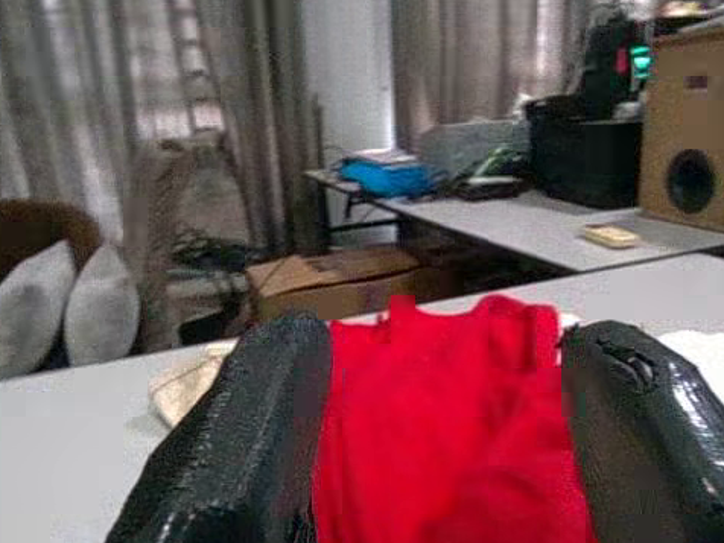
The distance from the camera to point [578, 405] comes out to 9.1 cm.
The range from the camera to point [256, 298] is 144.8 cm.
A straight line from point [412, 406] to point [578, 405] would be 26.7 cm long.
Looking through the camera, point [231, 367] is about 7.7 cm away.
